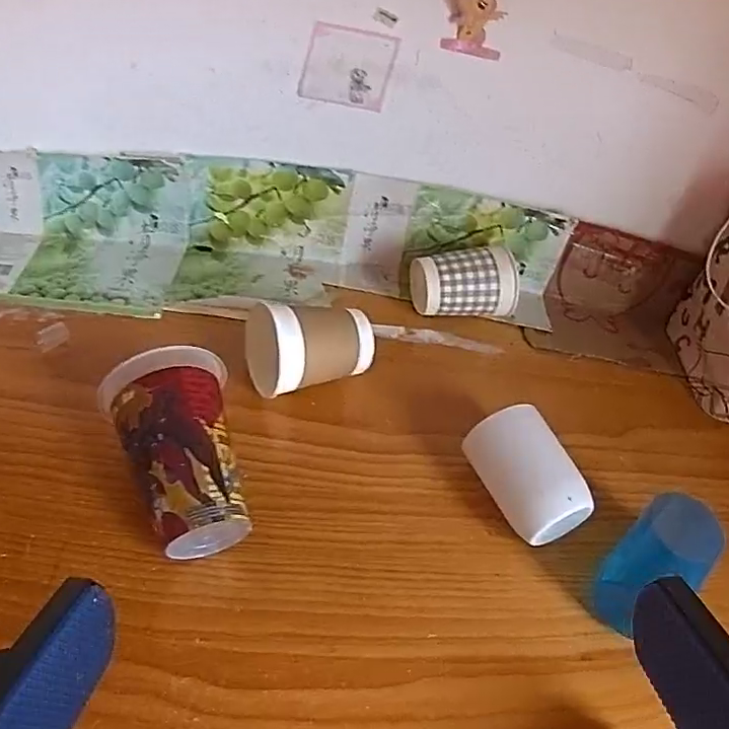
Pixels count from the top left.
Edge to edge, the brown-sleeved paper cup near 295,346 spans 5.7 cm.
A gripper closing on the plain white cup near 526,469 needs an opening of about 5.9 cm.
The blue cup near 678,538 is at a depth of 38.4 cm.
